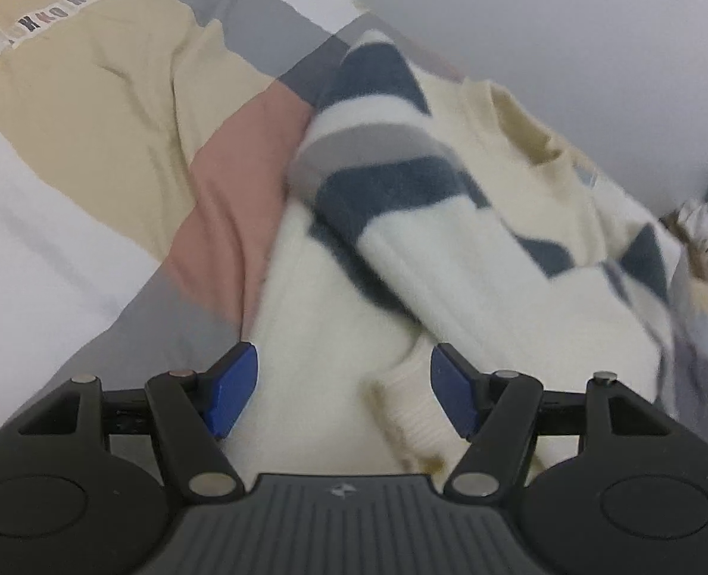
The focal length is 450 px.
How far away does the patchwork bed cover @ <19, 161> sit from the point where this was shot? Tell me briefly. Looks like 188 millimeters.
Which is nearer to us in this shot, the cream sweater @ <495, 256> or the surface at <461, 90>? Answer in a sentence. The cream sweater @ <495, 256> sits closer.
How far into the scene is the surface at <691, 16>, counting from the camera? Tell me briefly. 691 millimeters.
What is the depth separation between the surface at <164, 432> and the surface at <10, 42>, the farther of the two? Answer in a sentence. My estimate is 140 millimeters.
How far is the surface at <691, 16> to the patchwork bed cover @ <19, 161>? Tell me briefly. ~1302 millimeters
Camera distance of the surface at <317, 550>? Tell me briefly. 48 millimeters.
